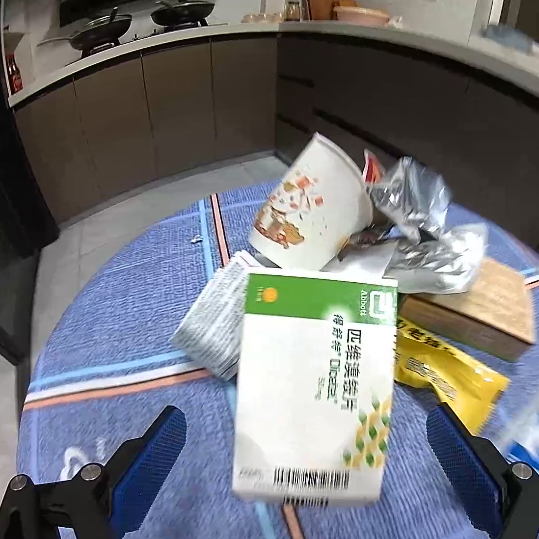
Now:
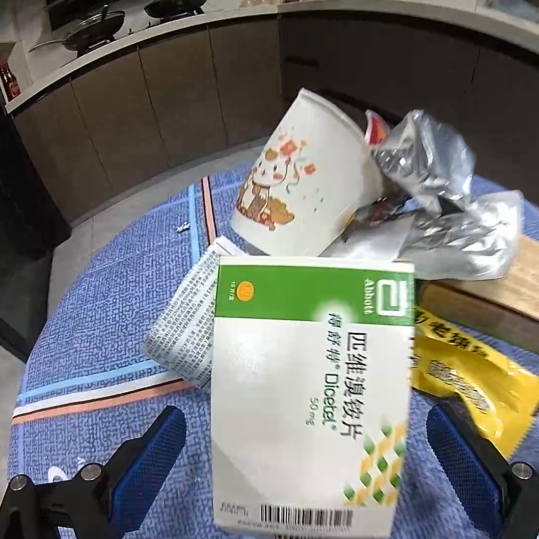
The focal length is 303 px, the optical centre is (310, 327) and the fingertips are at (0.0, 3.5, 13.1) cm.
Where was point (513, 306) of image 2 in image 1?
[476, 316]
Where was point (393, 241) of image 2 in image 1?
[380, 261]
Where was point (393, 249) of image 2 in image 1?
[380, 268]
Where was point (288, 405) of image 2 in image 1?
[301, 384]
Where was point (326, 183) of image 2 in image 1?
[330, 212]
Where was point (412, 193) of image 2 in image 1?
[398, 223]
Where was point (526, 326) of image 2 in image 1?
[487, 333]
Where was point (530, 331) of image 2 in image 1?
[491, 337]
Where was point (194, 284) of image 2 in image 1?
[221, 288]
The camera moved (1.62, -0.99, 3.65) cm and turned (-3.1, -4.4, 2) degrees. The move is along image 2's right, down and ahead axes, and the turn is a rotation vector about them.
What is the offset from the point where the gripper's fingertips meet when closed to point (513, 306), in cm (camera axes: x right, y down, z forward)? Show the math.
Same point in image 1: (476, 316)
Lens distortion: too large to triangulate
Depth ~ 14.6 cm
Right of the camera ~ 11.7 cm
Down from the camera ~ -1.2 cm
From the fingertips = (right, down, depth) - fingertips = (11.7, -1.2, 14.6) - (0.0, 3.5, 13.1) = (11.7, -4.7, 1.5) cm
Between the fingers? no
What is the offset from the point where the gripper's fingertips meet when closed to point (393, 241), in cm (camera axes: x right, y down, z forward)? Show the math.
Same point in image 1: (380, 261)
Lens distortion: too large to triangulate
Depth ~ 16.6 cm
Right of the camera ~ 4.9 cm
Down from the camera ~ -5.0 cm
From the fingertips = (right, down, depth) - fingertips = (4.9, -5.0, 16.6) - (0.0, 3.5, 13.1) = (4.9, -8.5, 3.5) cm
Between the fingers? no
